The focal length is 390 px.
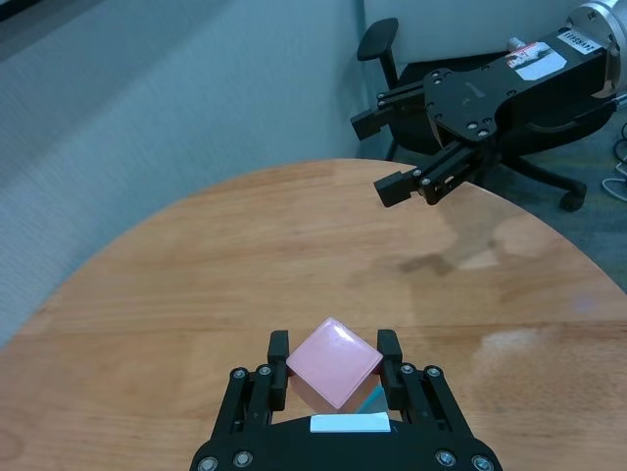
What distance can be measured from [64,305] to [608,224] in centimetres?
138.8

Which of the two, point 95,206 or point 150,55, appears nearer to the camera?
point 95,206

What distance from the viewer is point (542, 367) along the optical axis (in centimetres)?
25.0

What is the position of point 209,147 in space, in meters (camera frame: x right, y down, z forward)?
(-0.176, -0.161, 0.675)

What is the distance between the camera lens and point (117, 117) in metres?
0.51

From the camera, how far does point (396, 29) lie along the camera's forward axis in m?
1.10

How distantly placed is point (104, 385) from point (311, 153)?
0.78 meters

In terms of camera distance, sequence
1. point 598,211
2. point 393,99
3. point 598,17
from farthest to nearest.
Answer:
point 598,211
point 393,99
point 598,17

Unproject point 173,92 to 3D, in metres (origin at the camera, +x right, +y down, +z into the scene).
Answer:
(-0.210, -0.228, 0.594)

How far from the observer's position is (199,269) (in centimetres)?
40.8

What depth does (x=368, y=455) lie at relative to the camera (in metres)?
0.10

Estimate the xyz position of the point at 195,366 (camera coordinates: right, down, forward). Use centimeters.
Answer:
(-9.7, 10.9, 32.8)

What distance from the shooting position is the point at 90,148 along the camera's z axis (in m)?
0.48

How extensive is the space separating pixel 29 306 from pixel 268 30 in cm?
66.5

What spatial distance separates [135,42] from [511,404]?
1.964 ft

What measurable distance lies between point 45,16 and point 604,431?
62.2 cm

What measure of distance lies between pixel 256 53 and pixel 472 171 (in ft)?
2.16

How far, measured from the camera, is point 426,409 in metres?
0.13

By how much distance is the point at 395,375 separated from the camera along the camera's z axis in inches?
5.90

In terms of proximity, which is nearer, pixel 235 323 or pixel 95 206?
pixel 235 323

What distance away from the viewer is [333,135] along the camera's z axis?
1130mm

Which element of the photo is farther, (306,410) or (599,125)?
(599,125)

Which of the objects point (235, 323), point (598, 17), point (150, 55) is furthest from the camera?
point (150, 55)
